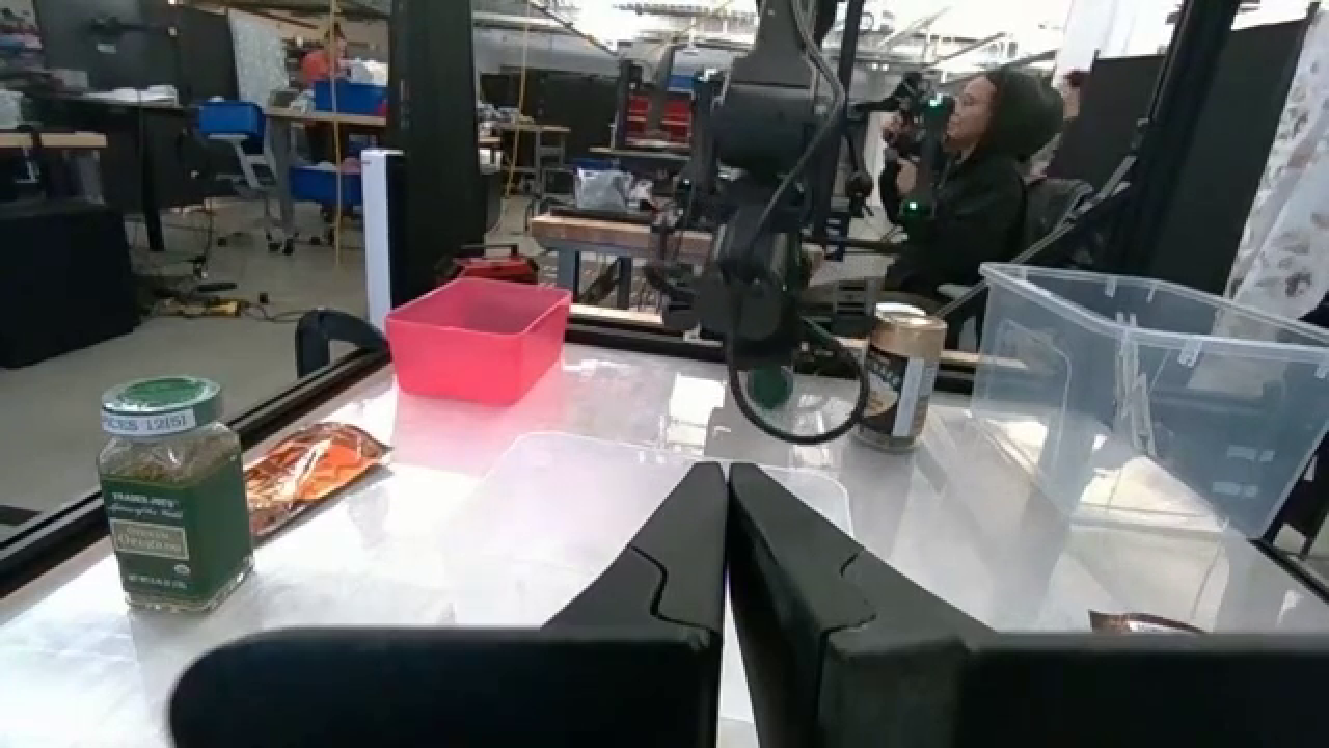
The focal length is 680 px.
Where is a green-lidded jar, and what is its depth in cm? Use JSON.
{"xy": [169, 464], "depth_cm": 29.7}
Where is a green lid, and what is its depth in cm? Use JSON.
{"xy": [163, 406], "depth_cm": 29.1}
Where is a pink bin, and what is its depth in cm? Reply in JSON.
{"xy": [453, 370], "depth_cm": 58.6}
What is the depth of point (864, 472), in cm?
53.8
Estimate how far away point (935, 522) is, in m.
0.473
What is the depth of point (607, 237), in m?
1.802
